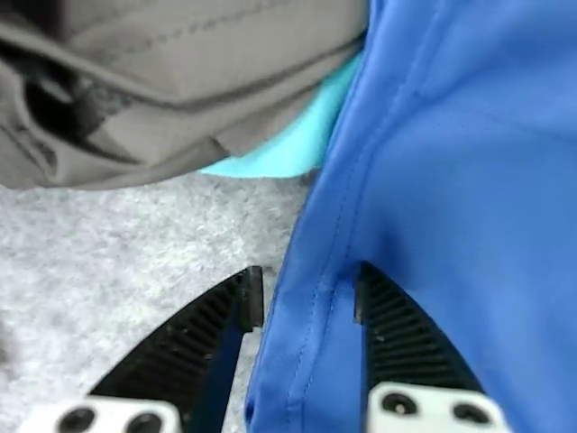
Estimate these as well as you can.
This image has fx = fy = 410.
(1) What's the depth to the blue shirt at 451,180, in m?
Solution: About 0.112 m
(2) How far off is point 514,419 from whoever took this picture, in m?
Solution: About 0.143 m
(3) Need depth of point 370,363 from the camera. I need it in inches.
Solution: About 3.5 in
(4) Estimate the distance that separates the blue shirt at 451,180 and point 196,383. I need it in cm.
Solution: About 8.2 cm
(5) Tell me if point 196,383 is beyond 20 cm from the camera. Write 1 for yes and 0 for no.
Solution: 0
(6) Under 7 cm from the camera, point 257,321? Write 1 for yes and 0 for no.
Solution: 0
